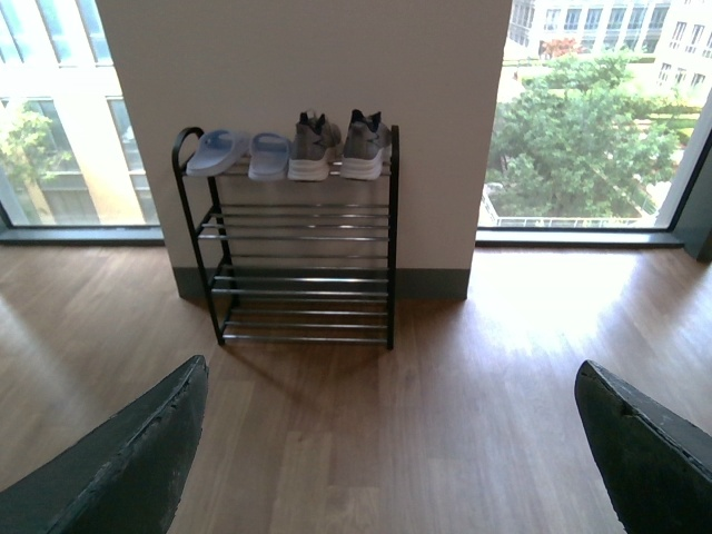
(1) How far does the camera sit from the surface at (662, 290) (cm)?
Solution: That's 142.6 cm.
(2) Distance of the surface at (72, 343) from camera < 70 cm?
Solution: nope
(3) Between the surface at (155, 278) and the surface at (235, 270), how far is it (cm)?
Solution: 34.7 cm or so.
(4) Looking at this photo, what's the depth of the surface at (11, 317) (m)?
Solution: The depth is 1.332 m.
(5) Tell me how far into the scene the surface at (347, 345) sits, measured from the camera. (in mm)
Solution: Its depth is about 1219 mm.
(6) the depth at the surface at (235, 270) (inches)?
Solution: Its depth is about 53.7 in.
